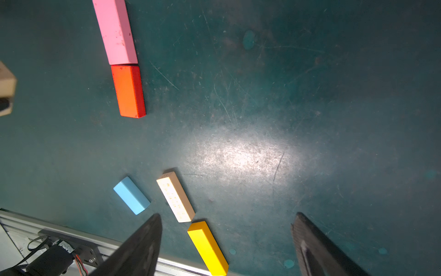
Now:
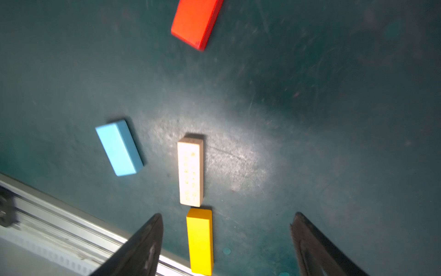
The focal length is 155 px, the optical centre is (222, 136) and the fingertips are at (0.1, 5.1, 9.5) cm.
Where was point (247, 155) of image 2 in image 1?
[206, 171]
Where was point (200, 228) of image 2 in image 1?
[199, 237]
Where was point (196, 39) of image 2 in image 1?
[134, 113]
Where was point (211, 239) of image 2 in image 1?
[215, 244]
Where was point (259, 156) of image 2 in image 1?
[214, 168]
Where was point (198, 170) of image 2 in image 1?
[176, 194]
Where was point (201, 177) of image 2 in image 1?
[183, 198]
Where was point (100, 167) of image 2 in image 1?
[128, 211]
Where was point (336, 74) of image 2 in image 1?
[229, 89]
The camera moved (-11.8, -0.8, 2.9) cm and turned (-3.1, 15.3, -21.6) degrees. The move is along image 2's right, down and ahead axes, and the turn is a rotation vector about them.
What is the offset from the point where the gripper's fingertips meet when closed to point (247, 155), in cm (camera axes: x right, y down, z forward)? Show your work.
In image 1: (206, 171)
Lens distortion: small
Without the rotation = (206, 171) rotated by (3.1, -15.3, 21.6) degrees = (152, 148)
Shift in x = 152 - 247 = -95 px
Pixels from centre = 152 - 222 = -70 px
Depth = (focal length × move right - pixels from centre × move ahead) / shift = (155 × (-11.8) - (-70) × 2.9) / (-95) = (-1829 - (-203)) / (-95) = -1626 / (-95) = 17.1 cm
Right of the camera = (x - centre x) × depth / focal length = (247 - 222) × 17.1 / 155 = 2.8 cm
Down from the camera = (y - centre y) × depth / focal length = (155 - 136) × 17.1 / 155 = 2.1 cm
From the fingertips = (right, down, depth) - fingertips = (2.8, 2.1, 17.1) - (0.1, 5.1, 9.5) = (2.7, -3.0, 7.6) cm
Would closing now pinch that exact spot? no
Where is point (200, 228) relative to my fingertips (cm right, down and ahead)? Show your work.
In image 1: (199, 237)
Lens distortion: small
Without the rotation = (199, 237) rotated by (3.1, -15.3, 21.6) degrees = (118, 211)
Shift in x = 118 - 200 = -82 px
Pixels from centre = 118 - 222 = -104 px
Depth = (focal length × move right - pixels from centre × move ahead) / shift = (155 × (-11.8) - (-104) × 2.9) / (-82) = (-1829 - (-301.6)) / (-82) = -1527.4 / (-82) = 18.6 cm
Right of the camera ≈ -2.7 cm
Down from the camera ≈ 10.3 cm
From the fingertips = (right, down, depth) - fingertips = (-2.7, 10.3, 18.6) - (0.1, 5.1, 9.5) = (-2.8, 5.2, 9.1) cm
Would closing now pinch that exact spot? no
